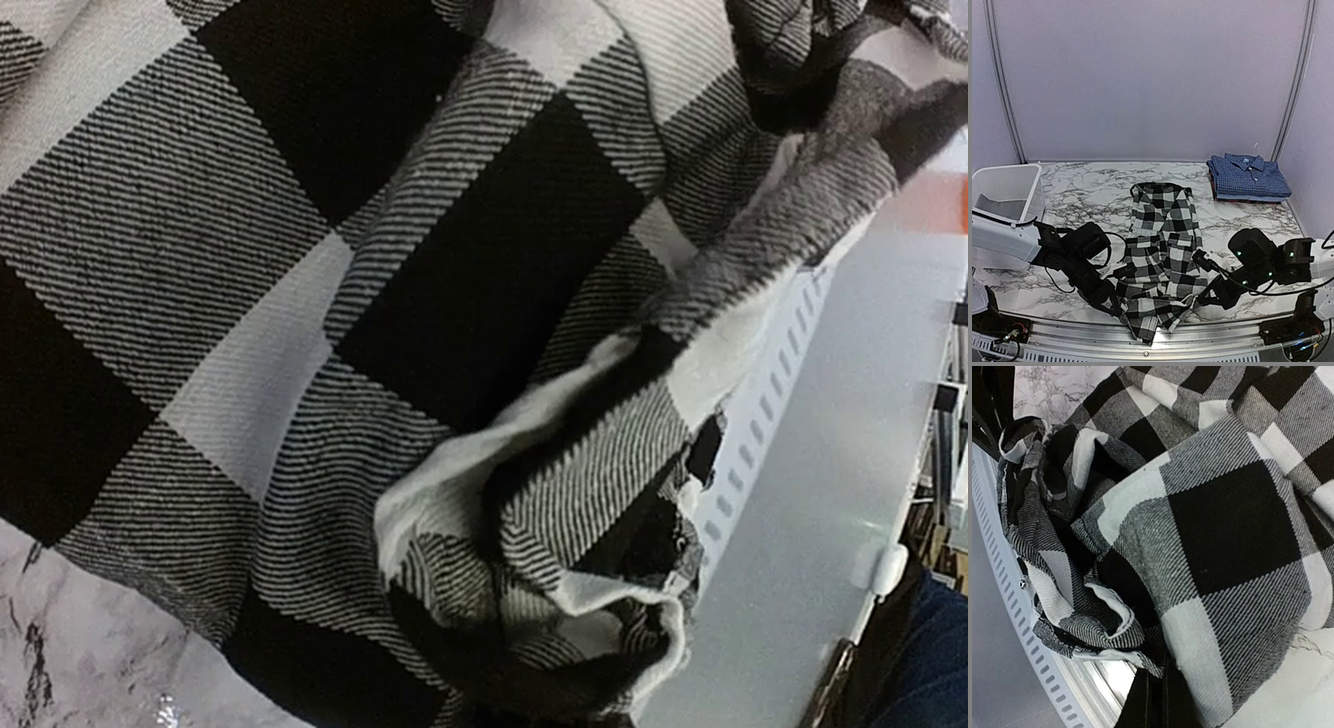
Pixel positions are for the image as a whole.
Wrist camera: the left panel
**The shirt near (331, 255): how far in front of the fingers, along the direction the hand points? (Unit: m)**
approx. 0.026 meters

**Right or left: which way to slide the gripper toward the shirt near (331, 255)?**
left

